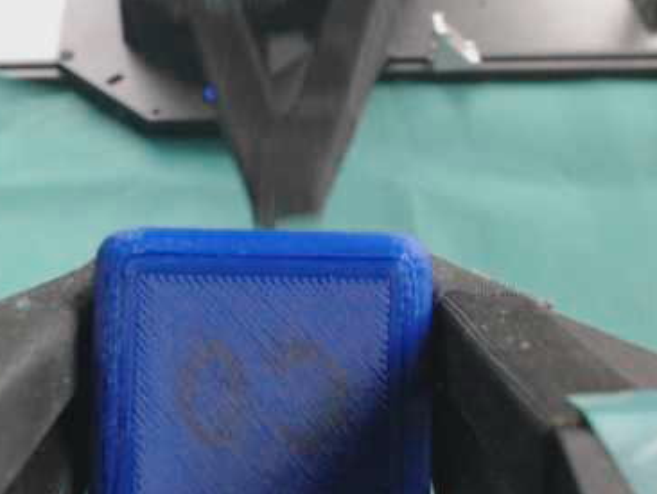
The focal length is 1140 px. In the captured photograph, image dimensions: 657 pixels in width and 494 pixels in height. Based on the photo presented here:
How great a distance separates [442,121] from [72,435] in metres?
0.553

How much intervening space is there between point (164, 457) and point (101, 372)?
0.014 metres

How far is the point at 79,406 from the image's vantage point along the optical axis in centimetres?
15.0

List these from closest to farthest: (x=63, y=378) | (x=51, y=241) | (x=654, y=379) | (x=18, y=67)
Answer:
(x=654, y=379) → (x=63, y=378) → (x=51, y=241) → (x=18, y=67)

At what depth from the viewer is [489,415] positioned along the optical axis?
0.415 ft

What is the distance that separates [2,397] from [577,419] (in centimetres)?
5.4

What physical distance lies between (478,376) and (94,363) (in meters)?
0.053

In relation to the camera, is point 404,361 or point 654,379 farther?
point 404,361

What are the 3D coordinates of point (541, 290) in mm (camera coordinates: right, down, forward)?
(108, 22, 594)

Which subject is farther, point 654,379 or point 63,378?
point 63,378

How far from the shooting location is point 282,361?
6.11 inches

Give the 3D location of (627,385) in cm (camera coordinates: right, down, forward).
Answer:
(2.8, 1.3, 11.1)

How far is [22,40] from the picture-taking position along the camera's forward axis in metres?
0.735

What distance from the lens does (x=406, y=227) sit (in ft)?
2.035

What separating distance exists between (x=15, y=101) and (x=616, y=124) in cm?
35.6

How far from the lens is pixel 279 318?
6.11 inches

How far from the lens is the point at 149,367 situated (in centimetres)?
15.3

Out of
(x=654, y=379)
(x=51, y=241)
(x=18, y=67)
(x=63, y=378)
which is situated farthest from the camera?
(x=18, y=67)

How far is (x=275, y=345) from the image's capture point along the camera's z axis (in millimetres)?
155

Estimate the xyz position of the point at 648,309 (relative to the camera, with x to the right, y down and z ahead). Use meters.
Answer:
(0.161, 0.032, 0.589)

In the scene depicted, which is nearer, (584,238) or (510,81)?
(584,238)

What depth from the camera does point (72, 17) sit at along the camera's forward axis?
705 mm

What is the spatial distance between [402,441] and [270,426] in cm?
1.8
